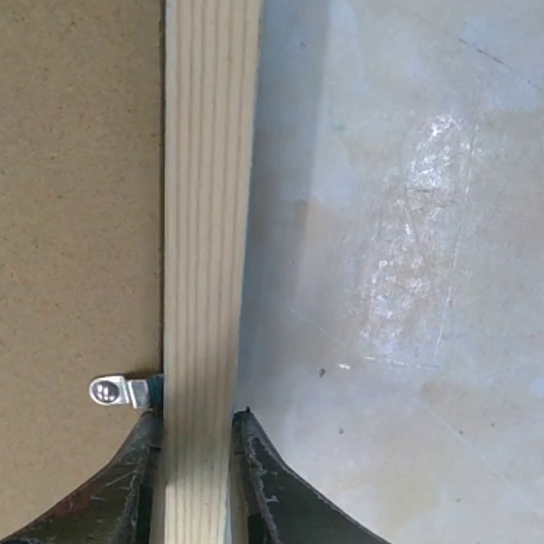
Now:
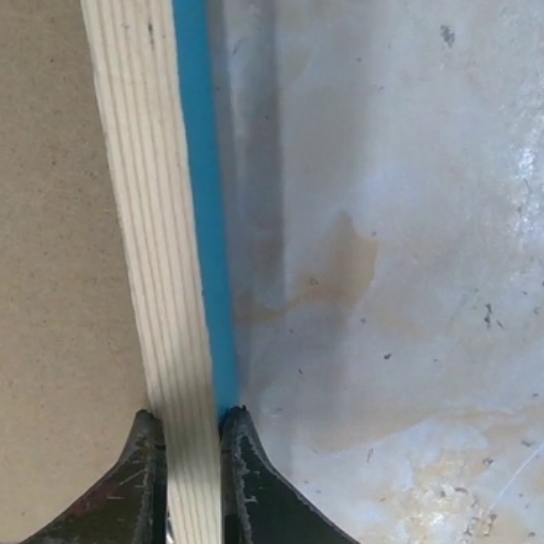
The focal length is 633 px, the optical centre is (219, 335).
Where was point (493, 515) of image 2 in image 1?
out of view
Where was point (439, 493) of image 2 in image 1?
out of view
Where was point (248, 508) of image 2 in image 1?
on the gripper
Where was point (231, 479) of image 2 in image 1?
on the gripper
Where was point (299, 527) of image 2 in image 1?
on the gripper
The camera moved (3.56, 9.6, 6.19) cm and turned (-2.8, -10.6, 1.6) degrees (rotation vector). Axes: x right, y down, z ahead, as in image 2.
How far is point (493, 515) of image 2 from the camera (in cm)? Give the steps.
Match in image 1: out of view, so can't triangulate
Depth ≈ 15.8 cm
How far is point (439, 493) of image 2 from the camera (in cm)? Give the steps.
Match in image 1: out of view, so can't triangulate
Depth ≈ 15.8 cm
